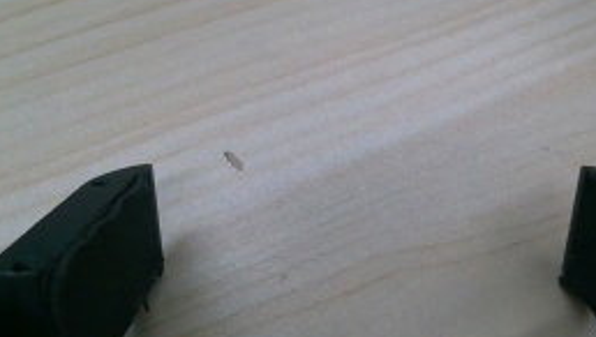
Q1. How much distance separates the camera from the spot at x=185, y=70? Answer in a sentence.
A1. The z-distance from the camera to the spot at x=185, y=70 is 12.6 cm.

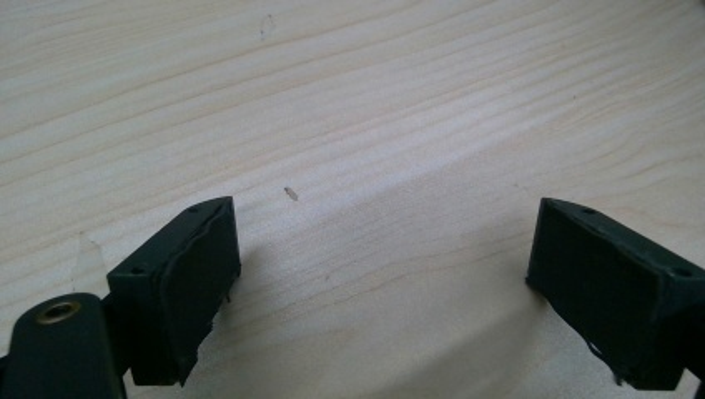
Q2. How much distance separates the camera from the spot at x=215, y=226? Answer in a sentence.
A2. The z-distance from the camera to the spot at x=215, y=226 is 7.9 cm.

